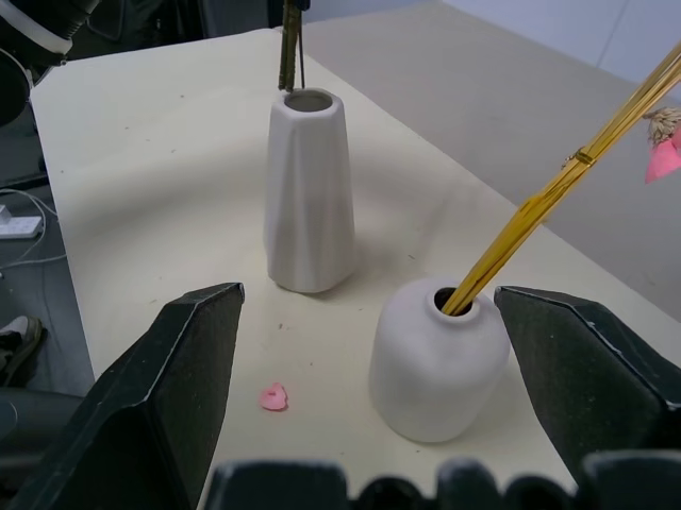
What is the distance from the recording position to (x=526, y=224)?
17.7cm

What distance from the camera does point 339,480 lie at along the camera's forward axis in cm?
5.0

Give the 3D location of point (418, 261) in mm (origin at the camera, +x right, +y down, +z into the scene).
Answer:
(70, 7, 356)

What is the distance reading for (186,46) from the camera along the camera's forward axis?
2.258 feet

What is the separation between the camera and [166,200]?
403 millimetres

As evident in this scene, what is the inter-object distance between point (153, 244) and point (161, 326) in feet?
1.039

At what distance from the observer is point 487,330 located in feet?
0.672

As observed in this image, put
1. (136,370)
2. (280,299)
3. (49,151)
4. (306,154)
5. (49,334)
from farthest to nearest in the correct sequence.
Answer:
(49,334), (49,151), (280,299), (306,154), (136,370)

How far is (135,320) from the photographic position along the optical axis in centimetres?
30.4

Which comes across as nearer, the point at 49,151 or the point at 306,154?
the point at 306,154

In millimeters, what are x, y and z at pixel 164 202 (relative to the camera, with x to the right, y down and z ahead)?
(-164, -49, 400)

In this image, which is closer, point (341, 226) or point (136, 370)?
point (136, 370)

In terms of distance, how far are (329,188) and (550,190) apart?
13.7cm

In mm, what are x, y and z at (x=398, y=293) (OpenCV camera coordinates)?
(34, 22, 230)

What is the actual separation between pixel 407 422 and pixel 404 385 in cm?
3.3

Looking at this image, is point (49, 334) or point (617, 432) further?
point (49, 334)

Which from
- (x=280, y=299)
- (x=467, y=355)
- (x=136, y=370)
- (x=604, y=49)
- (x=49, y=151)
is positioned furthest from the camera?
(x=604, y=49)

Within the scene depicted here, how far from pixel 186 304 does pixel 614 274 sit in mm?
389

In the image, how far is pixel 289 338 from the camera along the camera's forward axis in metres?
0.298

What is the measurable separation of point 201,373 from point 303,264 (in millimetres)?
229

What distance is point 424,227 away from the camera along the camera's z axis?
0.387 metres

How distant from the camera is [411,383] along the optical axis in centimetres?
21.1
